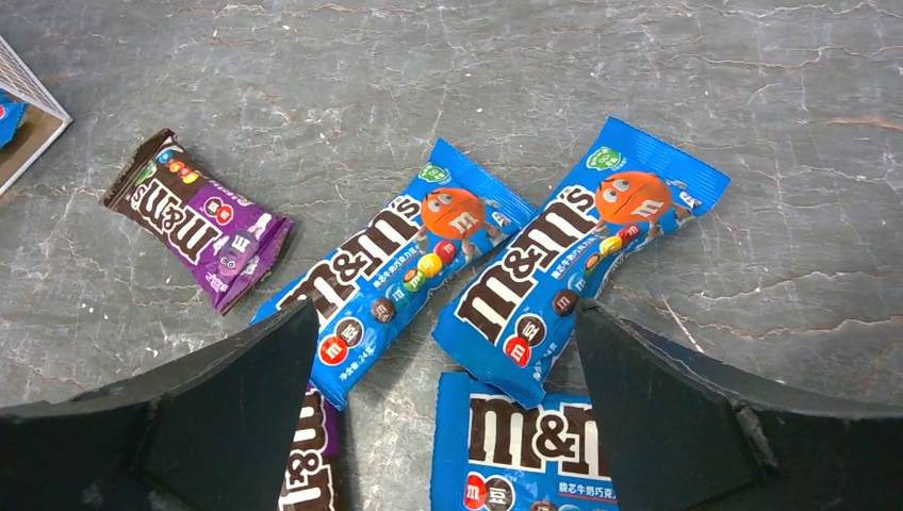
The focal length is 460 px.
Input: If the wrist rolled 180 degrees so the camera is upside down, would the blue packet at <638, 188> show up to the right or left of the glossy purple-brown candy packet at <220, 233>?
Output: left
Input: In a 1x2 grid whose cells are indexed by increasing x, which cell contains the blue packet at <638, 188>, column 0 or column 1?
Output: column 1
